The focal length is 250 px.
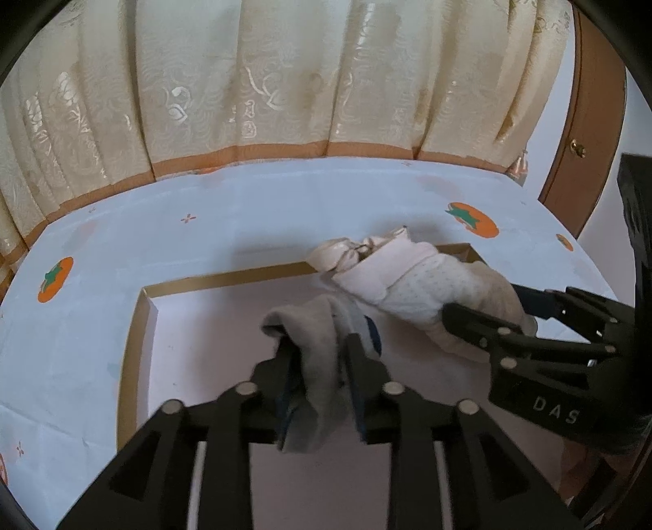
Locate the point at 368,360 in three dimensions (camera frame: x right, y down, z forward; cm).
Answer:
(2.0, 3.2, 9.4)

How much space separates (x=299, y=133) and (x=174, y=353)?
1.232 feet

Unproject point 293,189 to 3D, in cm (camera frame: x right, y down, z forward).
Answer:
(-3.5, -12.3, 32.7)

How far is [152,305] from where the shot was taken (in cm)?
17.4

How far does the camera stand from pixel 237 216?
28.1cm

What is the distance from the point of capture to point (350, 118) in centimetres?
35.9

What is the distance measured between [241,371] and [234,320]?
0.042 metres

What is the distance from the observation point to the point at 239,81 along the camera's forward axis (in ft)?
0.890

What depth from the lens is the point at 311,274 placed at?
0.201 m

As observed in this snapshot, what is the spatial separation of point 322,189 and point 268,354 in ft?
0.799

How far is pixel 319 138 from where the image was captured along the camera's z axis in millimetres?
385

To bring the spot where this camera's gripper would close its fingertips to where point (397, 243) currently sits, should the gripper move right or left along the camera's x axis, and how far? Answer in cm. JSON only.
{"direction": "right", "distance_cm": 4.8}

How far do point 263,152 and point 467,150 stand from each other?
1.412 ft

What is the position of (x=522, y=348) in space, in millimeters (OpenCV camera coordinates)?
(90, 31, 79)

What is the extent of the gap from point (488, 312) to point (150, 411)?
0.757ft

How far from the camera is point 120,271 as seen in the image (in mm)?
215

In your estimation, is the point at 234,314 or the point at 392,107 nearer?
the point at 234,314

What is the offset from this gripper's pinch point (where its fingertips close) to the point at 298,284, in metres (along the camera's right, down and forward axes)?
(-0.016, -0.030, 0.065)

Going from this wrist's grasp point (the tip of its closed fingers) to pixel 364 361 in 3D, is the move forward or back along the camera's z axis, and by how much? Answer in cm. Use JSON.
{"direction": "back", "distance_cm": 3.7}

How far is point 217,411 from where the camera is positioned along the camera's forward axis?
6.4 cm

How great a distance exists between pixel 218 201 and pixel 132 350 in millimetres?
229

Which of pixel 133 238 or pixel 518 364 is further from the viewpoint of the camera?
pixel 133 238

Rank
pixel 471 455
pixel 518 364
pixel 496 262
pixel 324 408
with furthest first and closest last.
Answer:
pixel 496 262 > pixel 324 408 > pixel 518 364 > pixel 471 455

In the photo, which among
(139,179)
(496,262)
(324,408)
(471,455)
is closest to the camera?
(471,455)

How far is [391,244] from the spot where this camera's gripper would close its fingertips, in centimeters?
7.3

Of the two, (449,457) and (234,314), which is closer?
(449,457)

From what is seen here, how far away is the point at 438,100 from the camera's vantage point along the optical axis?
1.111 feet
